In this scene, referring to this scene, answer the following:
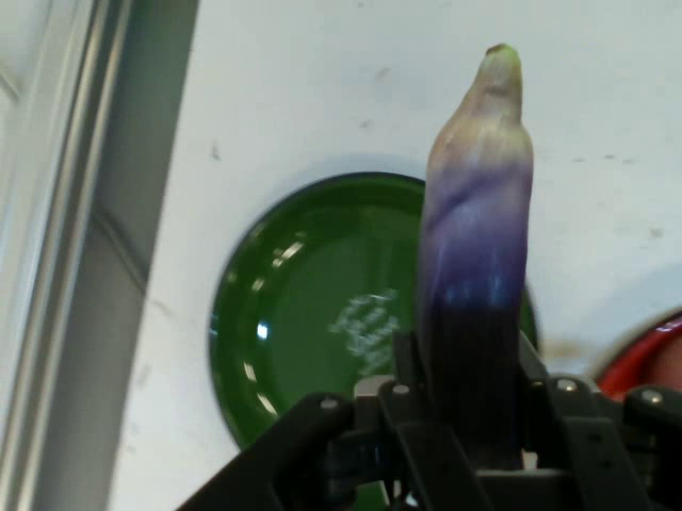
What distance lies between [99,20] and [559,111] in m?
0.425

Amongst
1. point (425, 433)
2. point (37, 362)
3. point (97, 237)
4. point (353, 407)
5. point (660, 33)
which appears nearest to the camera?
point (425, 433)

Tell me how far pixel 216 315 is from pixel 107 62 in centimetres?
30.8

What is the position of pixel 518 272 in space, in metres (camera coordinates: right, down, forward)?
(0.039, 0.004, 0.144)

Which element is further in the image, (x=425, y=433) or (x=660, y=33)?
(x=660, y=33)

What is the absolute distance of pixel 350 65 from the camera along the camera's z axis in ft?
1.597

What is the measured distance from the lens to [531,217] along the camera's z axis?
1.393 feet

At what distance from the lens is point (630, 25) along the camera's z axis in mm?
421

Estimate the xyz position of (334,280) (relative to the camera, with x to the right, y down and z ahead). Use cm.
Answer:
(-0.5, 1.8, 45.8)

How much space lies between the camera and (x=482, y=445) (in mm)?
148

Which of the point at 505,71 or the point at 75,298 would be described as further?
the point at 75,298

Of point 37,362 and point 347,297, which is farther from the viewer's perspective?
point 37,362

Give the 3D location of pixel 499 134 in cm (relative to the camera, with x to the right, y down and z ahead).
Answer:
(3.4, -2.6, 14.1)

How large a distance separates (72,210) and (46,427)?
7.91 inches

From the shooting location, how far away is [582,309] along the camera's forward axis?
404mm

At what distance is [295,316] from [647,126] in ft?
0.863

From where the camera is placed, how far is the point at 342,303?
454 mm

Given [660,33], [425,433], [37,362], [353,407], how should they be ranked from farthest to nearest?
[37,362], [660,33], [353,407], [425,433]

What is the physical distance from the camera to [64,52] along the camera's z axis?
1.965 ft

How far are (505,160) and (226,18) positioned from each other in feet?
1.477

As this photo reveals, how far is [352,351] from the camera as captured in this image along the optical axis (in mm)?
447

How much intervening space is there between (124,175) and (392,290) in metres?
0.442

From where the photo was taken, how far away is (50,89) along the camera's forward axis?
59.8 cm
